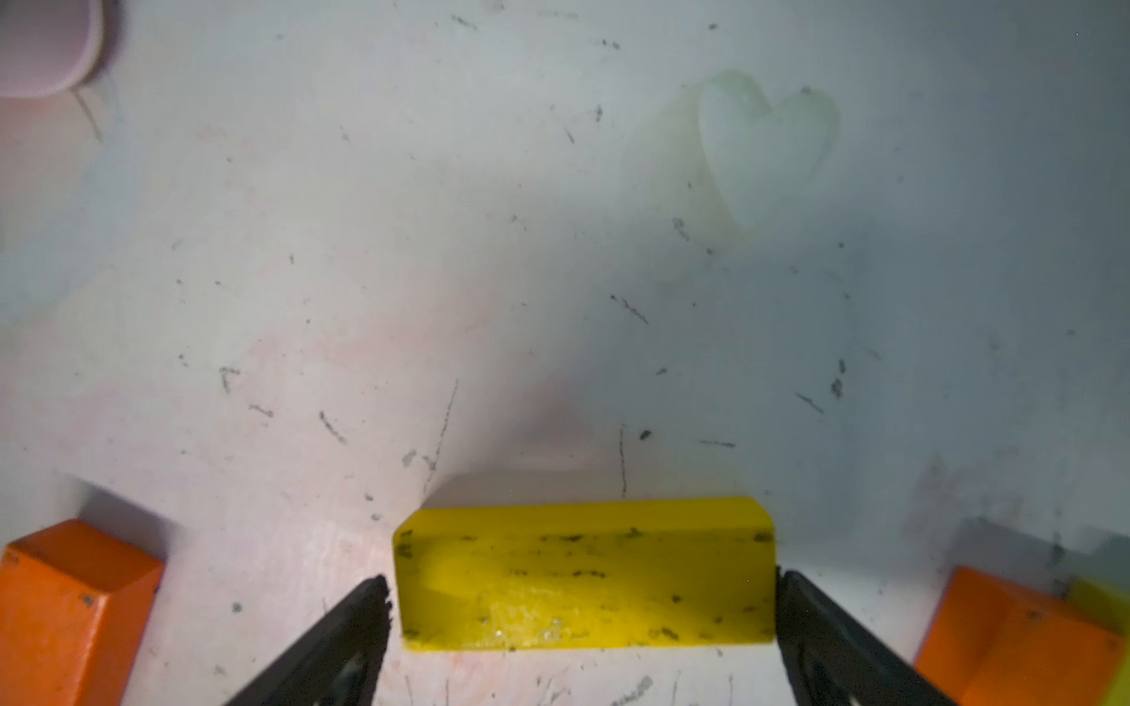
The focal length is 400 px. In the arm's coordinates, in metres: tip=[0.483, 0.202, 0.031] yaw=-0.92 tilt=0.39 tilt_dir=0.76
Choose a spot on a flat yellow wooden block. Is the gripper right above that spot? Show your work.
Flat yellow wooden block: pixel (580, 550)
Where the gripper would land: (573, 592)
Error right in the picture ≈ 0.002 m
Error up in the picture ≈ 0.012 m
Picture right, in the arm's axes = (cos(yaw), sin(yaw)) = (cos(-0.92), sin(-0.92)) = (0.606, -0.796)
Picture up, in the arm's axes = (-sin(yaw), cos(yaw)) = (0.796, 0.606)
Move = error right × picture right + error up × picture up = 0.002 × (0.606, -0.796) + 0.012 × (0.796, 0.606) = (0.011, 0.006) m
Target = tip + move = (0.483, 0.202) + (0.011, 0.006) = (0.494, 0.208) m
Length of the move = √(0.011² + 0.006²) = 0.013 m
Lined up (within 0.02 m)? 0.013 < 0.02, so yes
